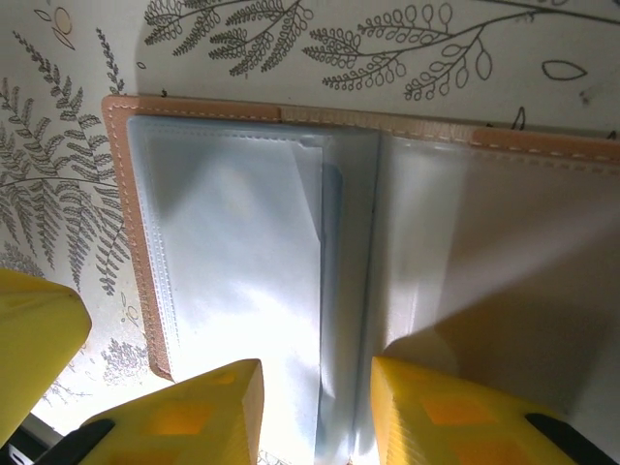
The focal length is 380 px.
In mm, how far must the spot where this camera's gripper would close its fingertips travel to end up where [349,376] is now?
10

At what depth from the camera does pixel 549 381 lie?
3.15 inches

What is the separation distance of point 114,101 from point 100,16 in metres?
0.023

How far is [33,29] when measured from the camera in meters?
0.121

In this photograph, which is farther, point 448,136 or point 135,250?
point 135,250

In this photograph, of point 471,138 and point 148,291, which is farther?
point 148,291

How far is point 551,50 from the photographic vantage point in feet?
0.207

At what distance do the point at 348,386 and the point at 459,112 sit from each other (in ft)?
0.237

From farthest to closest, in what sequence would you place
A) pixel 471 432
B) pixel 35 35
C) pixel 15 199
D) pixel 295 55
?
pixel 15 199
pixel 35 35
pixel 295 55
pixel 471 432

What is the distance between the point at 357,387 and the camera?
103mm

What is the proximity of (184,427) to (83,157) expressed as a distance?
0.106 meters

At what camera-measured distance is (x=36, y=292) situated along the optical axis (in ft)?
0.342

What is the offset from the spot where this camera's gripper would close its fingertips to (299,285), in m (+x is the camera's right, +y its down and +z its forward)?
(-0.004, -0.023, -0.004)

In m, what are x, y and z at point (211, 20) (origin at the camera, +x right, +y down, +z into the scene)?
(-0.024, -0.051, 0.091)

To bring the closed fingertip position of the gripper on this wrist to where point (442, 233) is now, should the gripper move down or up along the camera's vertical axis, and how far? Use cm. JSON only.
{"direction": "up", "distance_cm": 3.5}

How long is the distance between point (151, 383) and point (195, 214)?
0.108m

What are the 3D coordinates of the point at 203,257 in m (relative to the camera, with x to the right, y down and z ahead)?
(-0.029, 0.007, 0.102)

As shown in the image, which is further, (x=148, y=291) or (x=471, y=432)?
(x=148, y=291)

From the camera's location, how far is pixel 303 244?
0.084 m

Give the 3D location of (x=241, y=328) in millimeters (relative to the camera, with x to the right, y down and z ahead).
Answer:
(-20, 27, 105)

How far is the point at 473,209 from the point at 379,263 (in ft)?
0.080

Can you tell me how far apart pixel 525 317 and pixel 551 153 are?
0.110 feet

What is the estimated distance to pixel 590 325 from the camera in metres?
0.073

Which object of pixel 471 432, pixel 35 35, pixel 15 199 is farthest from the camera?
pixel 15 199

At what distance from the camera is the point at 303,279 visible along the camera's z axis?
3.47 inches

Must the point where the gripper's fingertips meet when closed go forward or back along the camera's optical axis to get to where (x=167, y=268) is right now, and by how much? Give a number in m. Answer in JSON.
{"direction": "forward", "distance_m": 0.020}

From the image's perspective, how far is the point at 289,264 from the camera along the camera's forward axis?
0.088 metres
